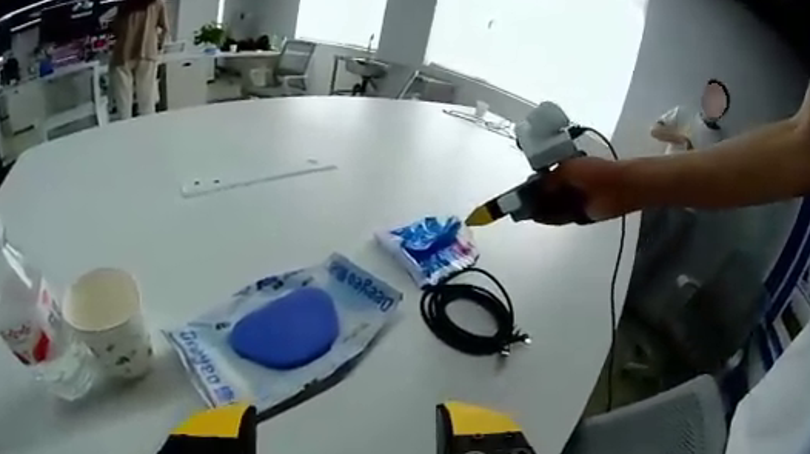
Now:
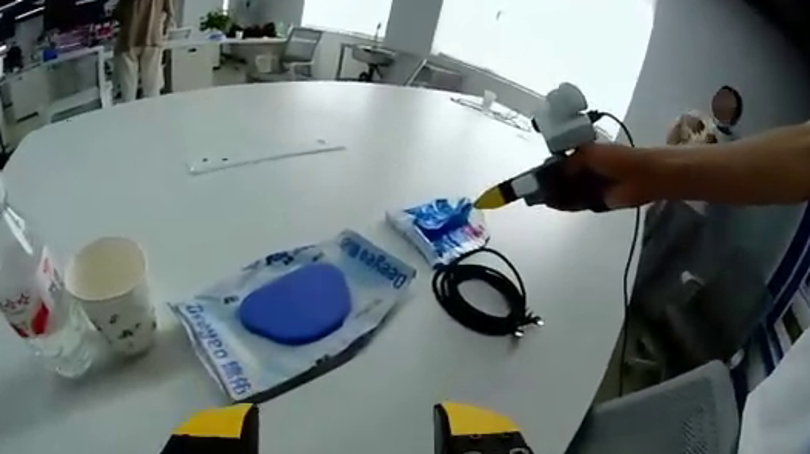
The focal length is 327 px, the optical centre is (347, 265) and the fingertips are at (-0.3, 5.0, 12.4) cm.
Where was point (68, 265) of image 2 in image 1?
[65, 295]
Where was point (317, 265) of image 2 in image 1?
[307, 290]
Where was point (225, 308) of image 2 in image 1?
[217, 334]
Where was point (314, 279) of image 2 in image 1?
[303, 304]
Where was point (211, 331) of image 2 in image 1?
[204, 357]
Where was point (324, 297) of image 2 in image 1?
[312, 322]
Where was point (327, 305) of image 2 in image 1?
[315, 330]
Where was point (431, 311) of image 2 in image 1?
[419, 332]
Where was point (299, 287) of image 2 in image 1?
[289, 311]
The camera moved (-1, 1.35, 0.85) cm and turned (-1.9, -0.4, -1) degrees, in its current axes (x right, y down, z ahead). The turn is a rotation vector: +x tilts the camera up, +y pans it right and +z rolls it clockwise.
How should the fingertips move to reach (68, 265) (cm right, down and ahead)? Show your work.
In image 1: (65, 295)
Lens distortion: too large to triangulate
Depth ≈ 17.7 cm
Right of the camera ≈ -20.8 cm
Down from the camera ≈ 0.0 cm
Offset = (right, down, depth) - fingertips = (-20.8, 0.0, 17.7) - (-0.3, 5.0, 12.4) = (-20.5, -5.0, 5.3) cm
Would the fingertips close on that exact spot? no
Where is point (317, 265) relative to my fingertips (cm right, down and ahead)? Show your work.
In image 1: (307, 290)
Lens distortion: small
With the camera's turn undone = (307, 290) rotated by (1.9, 0.4, 1) degrees = (309, 278)
Disparity in y = 278 - 265 = 13 px
Pixels from centre = 278 - 265 = 13 px
Depth = (focal length * move down - pixels from centre * move ahead) / disparity = (327 * 1.35 - 13 * 0.85) / 13 = (441.45 - 11.05) / 13 = 430.4 / 13 = 33.1 cm
Right of the camera = (x - centre x) * depth / focal length = (317 - 347) * 33.1 / 327 = -3.0 cm
Down from the camera = (y - centre y) * depth / focal length = (265 - 265) * 33.1 / 327 = 0.0 cm
Offset = (right, down, depth) - fingertips = (-3.0, 0.0, 33.1) - (-0.3, 5.0, 12.4) = (-2.7, -5.0, 20.7) cm
Would the fingertips close on that exact spot? no
